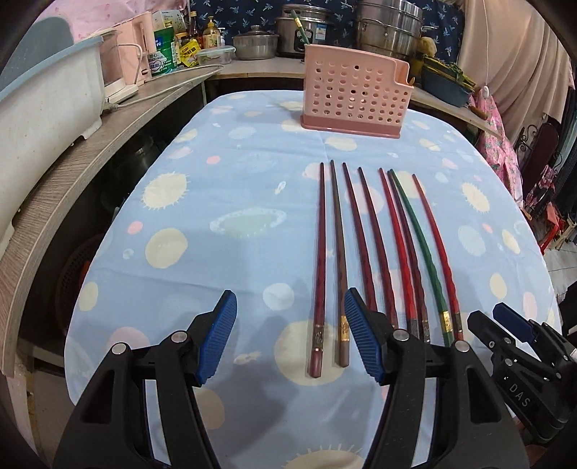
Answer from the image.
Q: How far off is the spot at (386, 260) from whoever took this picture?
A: About 18.9 cm.
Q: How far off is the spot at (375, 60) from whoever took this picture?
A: About 23.5 cm.
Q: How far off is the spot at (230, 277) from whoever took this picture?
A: About 17.9 cm.
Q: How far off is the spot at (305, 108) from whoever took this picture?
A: About 31.9 cm.
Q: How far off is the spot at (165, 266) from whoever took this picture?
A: About 18.1 cm.
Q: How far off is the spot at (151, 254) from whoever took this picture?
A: About 18.7 cm.
